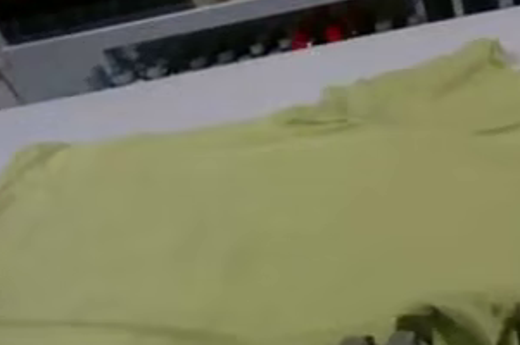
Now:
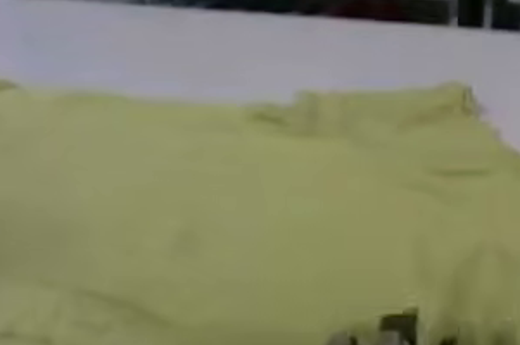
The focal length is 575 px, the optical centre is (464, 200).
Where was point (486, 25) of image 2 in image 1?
[456, 3]
